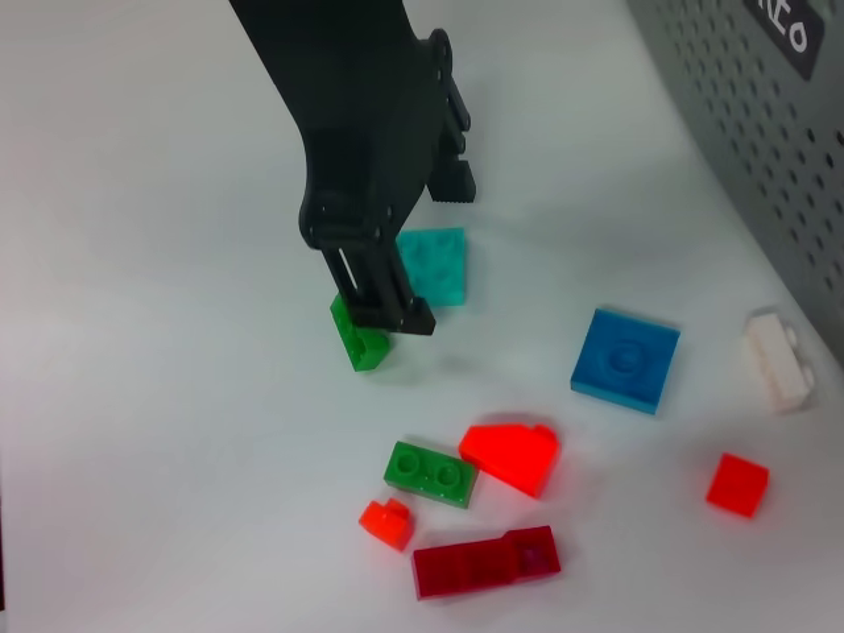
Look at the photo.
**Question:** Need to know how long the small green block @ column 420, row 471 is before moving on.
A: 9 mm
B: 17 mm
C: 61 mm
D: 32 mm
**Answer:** D

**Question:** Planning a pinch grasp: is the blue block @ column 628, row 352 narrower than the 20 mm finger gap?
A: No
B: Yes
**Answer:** A

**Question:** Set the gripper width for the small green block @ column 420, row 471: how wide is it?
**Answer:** 16 mm.

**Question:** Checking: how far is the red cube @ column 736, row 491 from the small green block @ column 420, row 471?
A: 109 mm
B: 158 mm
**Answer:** A

